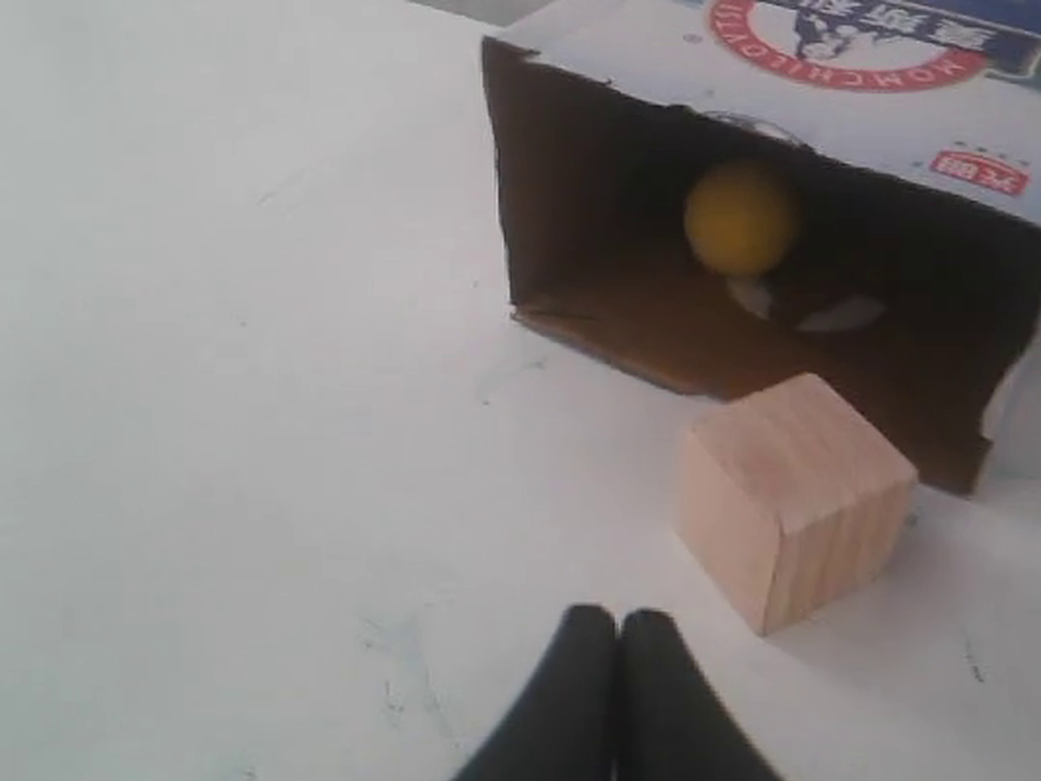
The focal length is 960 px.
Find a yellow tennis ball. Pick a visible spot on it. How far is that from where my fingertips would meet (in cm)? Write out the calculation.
Where the fingertips would meet: at (613, 682), depth ≈ 12.0 cm
Yellow tennis ball: at (740, 209), depth ≈ 45.1 cm
Ahead = object depth − fingertip depth = 45.1 − 12.0 = 33.1 cm
Right of the fingertips ≈ 5.8 cm
Down from the fingertips ≈ -13.5 cm
Distance = √(ahead² + right² + down²) = √(33.1² + 5.8² + (-13.5)²) = 36.2 cm
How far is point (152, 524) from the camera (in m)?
0.388
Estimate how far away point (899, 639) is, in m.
0.353
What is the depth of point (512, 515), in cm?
39.3
